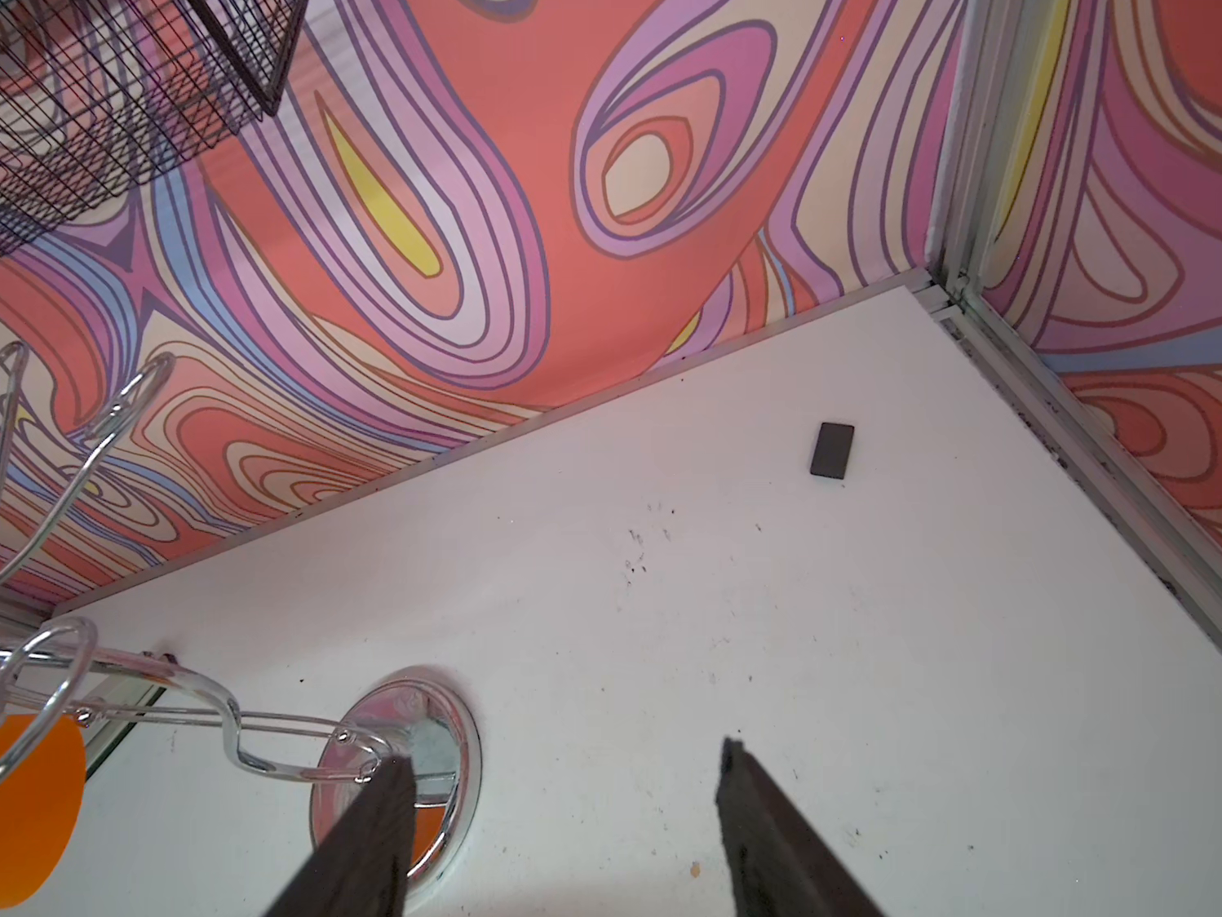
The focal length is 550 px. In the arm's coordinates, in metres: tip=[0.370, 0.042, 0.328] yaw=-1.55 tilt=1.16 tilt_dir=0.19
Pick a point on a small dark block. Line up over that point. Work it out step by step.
Small dark block: at (830, 460)
Where the gripper would land: (741, 883)
Gap right in the picture ≈ 0.126 m
Gap up in the picture ≈ 0.258 m
Picture right, in the arm's axes = (cos(yaw), sin(yaw)) = (cos(-1.55), sin(-1.55)) = (0.021, -1.000)
Picture up, in the arm's axes = (-sin(yaw), cos(yaw)) = (1.000, 0.021)
Move = gap right × picture right + gap up × picture up = 0.126 × (0.021, -1.000) + 0.258 × (1.000, 0.021) = (0.261, -0.121) m
Target = tip + move = (0.370, 0.042) + (0.261, -0.121) = (0.631, -0.079) m
Length of the move = √(0.261² + (-0.121)²) = 0.288 m
Already lined up (within 0.02 m)? 0.288 ≥ 0.02, so no
